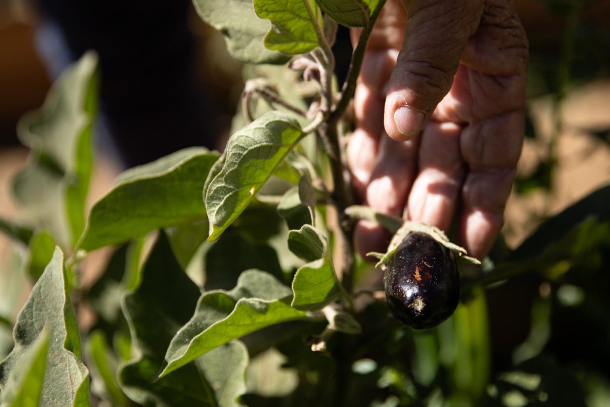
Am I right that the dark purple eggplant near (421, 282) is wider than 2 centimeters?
Yes
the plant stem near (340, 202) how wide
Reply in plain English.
Close to 0.8 centimeters.
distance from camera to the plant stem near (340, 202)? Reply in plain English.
Maybe 45.8 centimeters.
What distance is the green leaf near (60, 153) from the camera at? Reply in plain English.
About 58.8 centimeters.
